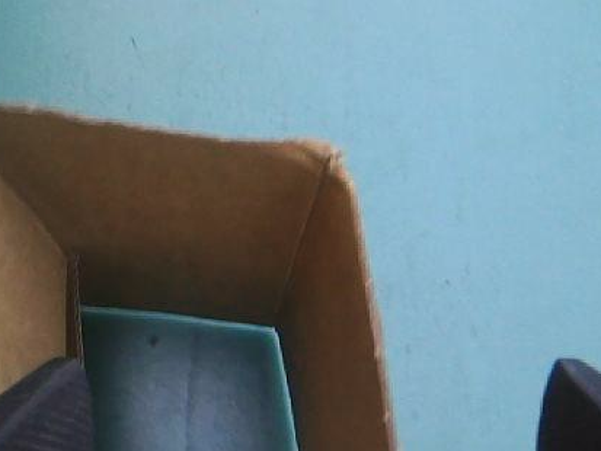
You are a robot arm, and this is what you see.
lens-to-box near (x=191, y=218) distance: 26 cm
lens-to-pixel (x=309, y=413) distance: 31 cm
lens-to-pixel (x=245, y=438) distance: 34 cm
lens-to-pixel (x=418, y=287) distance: 39 cm
